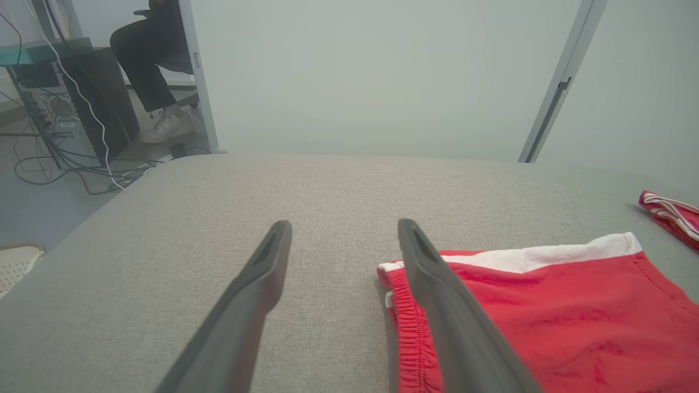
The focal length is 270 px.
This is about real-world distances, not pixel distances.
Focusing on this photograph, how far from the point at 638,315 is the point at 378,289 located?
0.239 metres

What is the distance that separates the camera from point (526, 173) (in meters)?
0.488

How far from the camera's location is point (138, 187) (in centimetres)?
40.1

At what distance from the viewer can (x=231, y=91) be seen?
728 mm

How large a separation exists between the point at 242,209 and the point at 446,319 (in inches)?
12.95

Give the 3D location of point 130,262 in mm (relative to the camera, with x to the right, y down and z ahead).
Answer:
(-232, 56, 276)

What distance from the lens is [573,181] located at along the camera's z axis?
473 mm

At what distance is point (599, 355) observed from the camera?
19.6 centimetres

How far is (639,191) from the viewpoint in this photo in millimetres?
455

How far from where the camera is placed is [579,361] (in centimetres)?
19.1

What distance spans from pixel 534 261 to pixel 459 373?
10.40 inches

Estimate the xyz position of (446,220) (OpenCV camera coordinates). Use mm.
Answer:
(126, 14, 347)

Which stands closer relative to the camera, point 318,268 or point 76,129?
point 318,268

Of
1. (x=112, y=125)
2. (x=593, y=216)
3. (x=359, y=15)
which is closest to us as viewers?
(x=593, y=216)

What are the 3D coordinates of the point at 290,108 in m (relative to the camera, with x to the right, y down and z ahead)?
(-0.169, -0.287, 0.758)

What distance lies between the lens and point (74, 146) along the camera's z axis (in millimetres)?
1095

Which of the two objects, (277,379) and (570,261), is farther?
(570,261)

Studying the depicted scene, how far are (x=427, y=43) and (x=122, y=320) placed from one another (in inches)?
31.24

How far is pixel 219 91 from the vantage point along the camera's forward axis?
72.8 cm

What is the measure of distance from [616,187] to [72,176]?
6.315 feet

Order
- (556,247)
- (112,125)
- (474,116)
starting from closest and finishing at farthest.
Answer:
(556,247) → (474,116) → (112,125)

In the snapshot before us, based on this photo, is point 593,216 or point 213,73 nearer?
point 593,216

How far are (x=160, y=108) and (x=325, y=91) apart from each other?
135.3 cm
